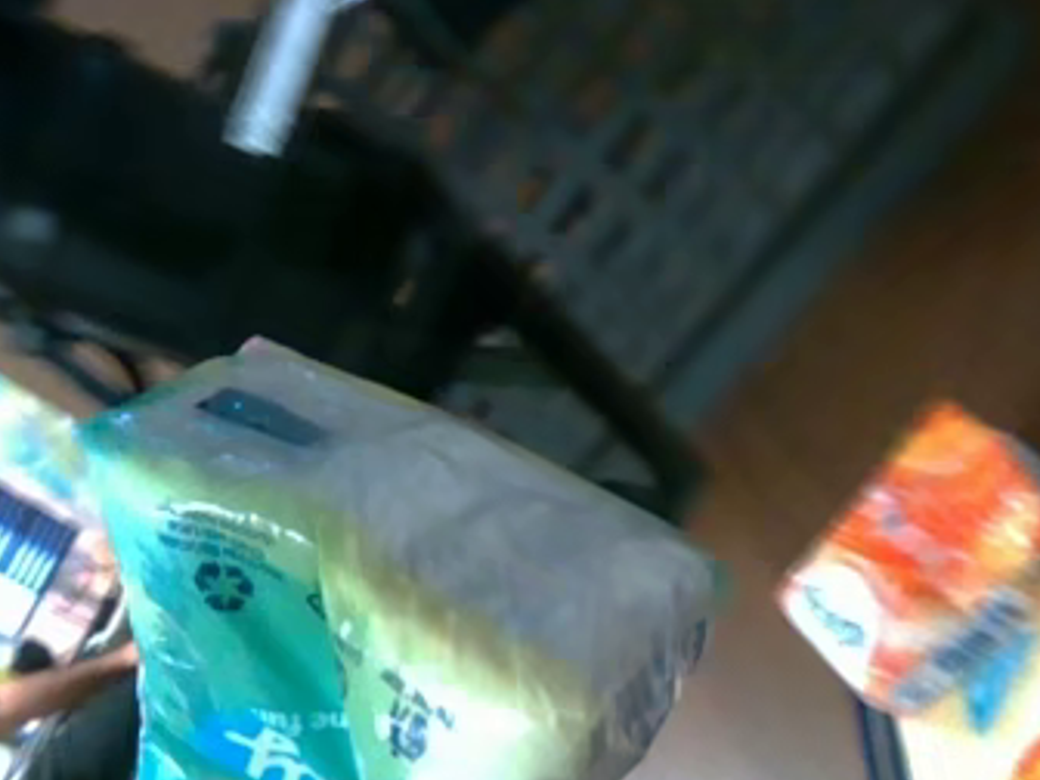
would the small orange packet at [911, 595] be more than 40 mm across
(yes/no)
Yes
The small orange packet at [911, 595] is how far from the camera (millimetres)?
It's 262 mm away.
